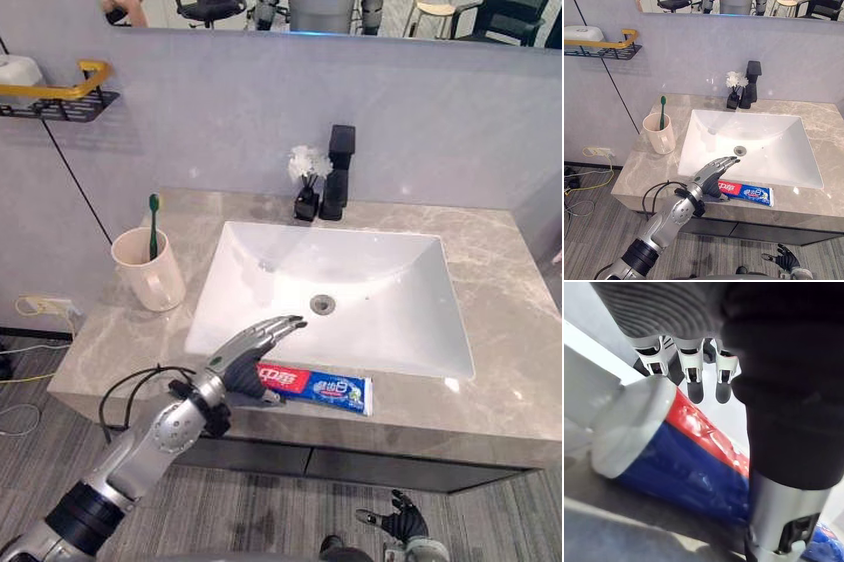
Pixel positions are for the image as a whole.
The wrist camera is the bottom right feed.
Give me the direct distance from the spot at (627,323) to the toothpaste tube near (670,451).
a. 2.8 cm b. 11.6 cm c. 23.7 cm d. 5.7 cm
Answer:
d
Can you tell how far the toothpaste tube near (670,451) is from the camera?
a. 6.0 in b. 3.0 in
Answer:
b
